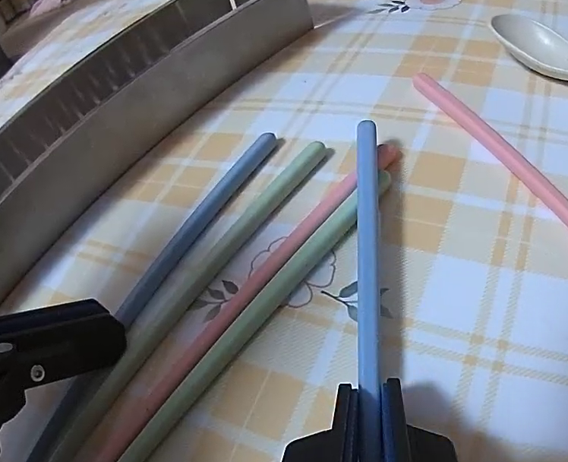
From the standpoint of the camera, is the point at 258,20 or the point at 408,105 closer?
the point at 408,105

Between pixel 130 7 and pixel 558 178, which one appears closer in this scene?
pixel 558 178

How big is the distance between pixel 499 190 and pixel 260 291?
3.70 inches

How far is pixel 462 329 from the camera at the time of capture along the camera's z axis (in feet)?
0.426

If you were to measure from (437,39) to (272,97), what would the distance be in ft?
0.327

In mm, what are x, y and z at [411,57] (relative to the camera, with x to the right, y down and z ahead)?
(65, -95, 236)

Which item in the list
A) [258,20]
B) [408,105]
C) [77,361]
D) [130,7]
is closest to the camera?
[77,361]

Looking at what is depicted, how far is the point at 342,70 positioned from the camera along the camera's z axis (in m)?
0.242

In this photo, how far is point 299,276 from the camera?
158 mm

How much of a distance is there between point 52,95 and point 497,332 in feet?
0.921

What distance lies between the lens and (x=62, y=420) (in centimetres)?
14.9

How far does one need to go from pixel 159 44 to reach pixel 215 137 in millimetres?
124

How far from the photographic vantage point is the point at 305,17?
278mm

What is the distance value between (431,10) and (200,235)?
0.210 meters

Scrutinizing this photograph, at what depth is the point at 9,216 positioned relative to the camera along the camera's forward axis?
193 millimetres

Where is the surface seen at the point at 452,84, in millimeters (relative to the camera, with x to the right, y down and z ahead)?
(79, -73, 210)

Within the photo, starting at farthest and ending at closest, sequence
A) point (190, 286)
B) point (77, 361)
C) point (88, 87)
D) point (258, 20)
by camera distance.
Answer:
point (88, 87) > point (258, 20) > point (190, 286) > point (77, 361)

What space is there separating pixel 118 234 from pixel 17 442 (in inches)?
3.98

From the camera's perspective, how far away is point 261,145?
0.206 metres

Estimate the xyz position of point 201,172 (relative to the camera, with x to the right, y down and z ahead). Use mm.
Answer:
(-39, -27, 216)

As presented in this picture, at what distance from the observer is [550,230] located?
0.142m

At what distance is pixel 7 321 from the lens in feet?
0.460

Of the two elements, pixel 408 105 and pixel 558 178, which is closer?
pixel 558 178
